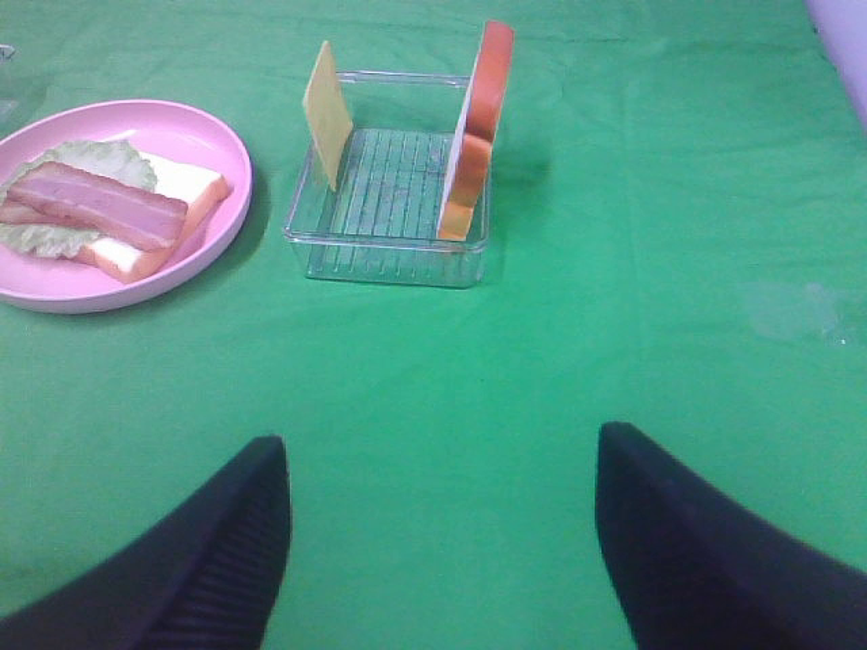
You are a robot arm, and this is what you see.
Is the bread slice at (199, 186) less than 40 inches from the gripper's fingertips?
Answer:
Yes.
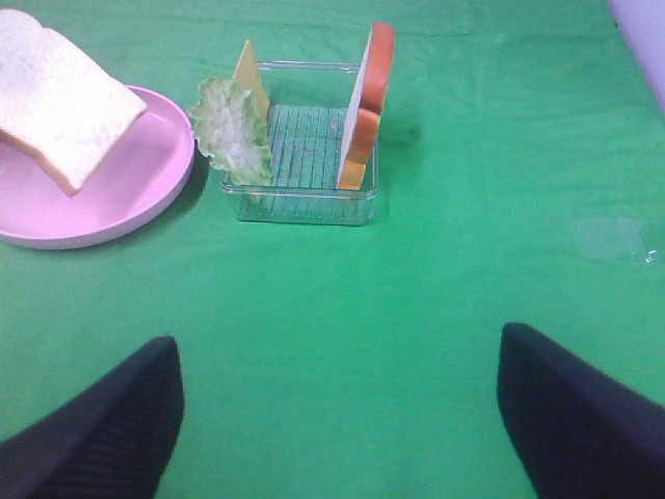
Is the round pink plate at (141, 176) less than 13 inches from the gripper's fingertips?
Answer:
No.
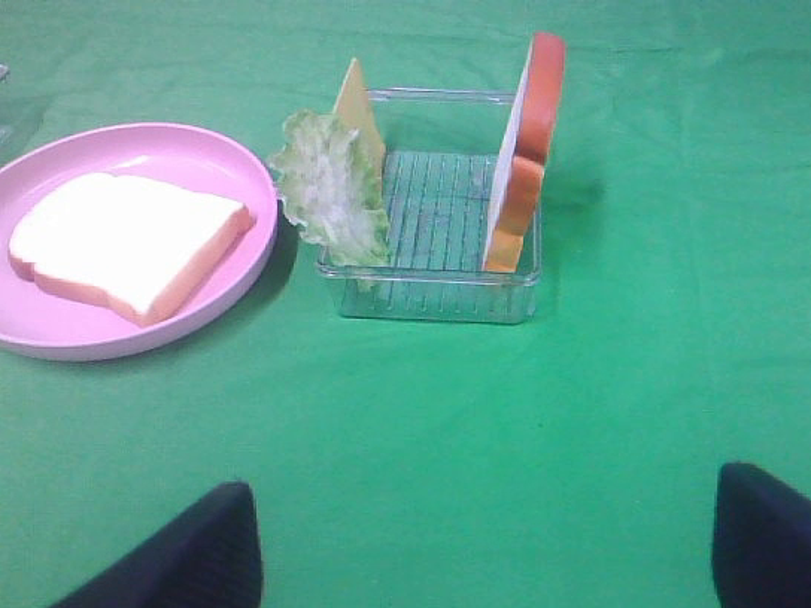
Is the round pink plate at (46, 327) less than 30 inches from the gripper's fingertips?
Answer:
Yes.
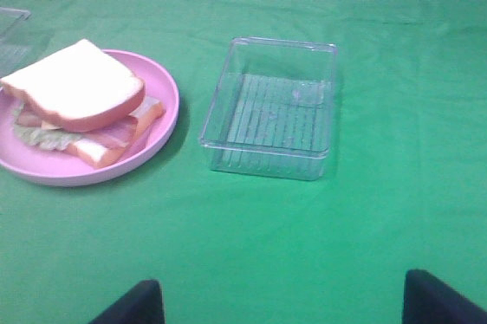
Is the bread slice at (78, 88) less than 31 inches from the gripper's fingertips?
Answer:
Yes.
